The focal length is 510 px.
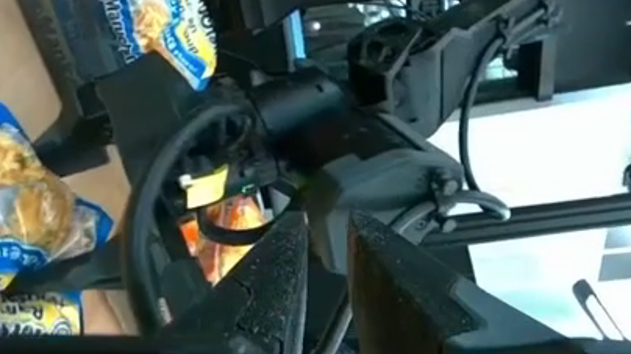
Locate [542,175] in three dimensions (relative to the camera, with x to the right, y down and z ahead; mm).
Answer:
(1490, -17, 3457)

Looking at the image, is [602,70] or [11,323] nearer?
[11,323]

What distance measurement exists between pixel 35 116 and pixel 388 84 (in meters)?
0.241

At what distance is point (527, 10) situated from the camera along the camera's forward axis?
0.400 metres

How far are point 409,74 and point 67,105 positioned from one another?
0.254m

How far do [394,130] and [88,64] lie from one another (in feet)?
0.743

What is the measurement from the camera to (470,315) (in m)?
0.065

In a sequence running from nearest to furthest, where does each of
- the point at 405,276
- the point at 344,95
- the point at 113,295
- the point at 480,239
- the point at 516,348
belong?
the point at 516,348, the point at 405,276, the point at 344,95, the point at 113,295, the point at 480,239

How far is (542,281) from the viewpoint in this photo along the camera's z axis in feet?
11.346

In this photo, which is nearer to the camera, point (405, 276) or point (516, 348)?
point (516, 348)

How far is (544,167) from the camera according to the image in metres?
3.465

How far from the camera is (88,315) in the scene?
0.375 m

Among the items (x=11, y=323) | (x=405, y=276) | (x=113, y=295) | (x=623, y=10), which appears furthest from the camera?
(x=623, y=10)

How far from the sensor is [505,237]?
0.713 meters

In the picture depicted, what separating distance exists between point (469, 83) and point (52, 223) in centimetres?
28.6

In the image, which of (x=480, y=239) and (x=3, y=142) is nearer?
(x=3, y=142)

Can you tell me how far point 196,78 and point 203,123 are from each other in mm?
178

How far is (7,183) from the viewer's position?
23.5 cm

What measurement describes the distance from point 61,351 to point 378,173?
207mm

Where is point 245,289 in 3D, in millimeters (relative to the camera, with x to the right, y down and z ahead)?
(-10, 15, 70)

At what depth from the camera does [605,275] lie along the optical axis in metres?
3.447

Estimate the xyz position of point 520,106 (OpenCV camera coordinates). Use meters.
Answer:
(1.413, -0.493, 3.585)

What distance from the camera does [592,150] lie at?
3461 mm
